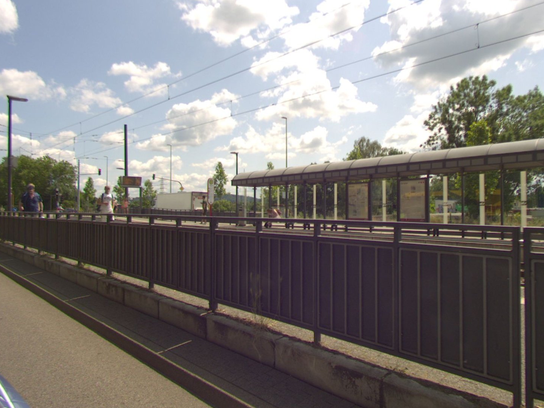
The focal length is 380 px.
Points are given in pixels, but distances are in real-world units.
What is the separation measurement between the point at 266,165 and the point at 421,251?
128ft

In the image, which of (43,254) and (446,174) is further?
(446,174)

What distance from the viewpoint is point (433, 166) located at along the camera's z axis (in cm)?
1316

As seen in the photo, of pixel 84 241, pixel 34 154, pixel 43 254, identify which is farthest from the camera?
pixel 34 154

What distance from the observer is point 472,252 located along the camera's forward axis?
35.3ft

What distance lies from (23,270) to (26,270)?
0.18 feet

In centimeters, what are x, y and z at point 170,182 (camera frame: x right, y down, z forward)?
(-1761, -357, 6673)

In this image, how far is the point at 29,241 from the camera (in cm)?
966

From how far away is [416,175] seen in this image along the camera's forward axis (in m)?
15.4

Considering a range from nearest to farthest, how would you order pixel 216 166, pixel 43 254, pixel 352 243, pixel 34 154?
pixel 43 254
pixel 352 243
pixel 34 154
pixel 216 166

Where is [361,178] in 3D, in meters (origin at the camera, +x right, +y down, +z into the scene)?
(4.15, -1.17, 17.14)

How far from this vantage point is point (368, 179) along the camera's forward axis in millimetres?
17050

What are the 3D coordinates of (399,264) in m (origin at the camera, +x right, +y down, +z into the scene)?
(3.46, 1.59, 9.99)

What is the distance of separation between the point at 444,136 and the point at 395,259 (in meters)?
39.0

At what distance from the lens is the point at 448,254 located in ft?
37.0

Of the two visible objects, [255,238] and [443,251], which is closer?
[443,251]

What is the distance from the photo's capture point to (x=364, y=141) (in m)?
69.3

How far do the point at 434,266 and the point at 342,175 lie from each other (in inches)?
291

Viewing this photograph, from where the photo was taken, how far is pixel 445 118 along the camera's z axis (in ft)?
143

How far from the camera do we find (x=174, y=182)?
60.3 meters

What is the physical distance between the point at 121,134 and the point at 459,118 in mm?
36019

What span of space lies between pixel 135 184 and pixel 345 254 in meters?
26.0

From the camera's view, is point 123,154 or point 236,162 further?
point 123,154
